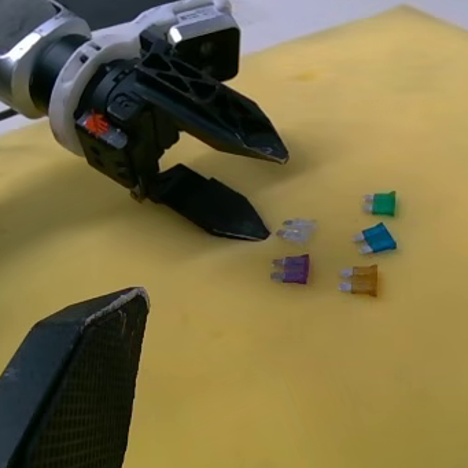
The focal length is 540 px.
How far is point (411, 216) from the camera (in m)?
0.307
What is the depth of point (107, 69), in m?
0.270
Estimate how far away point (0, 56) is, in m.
0.280
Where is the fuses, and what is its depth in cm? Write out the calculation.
Location: (360, 280)
Opposite edges: (341, 280), (378, 280)
Apparent span = 378 - 341 = 37 px
Real span ≈ 1.9 cm
Depth = focal length * real span / apparent span = 540 * 1.9 / 37 = 27.7 cm
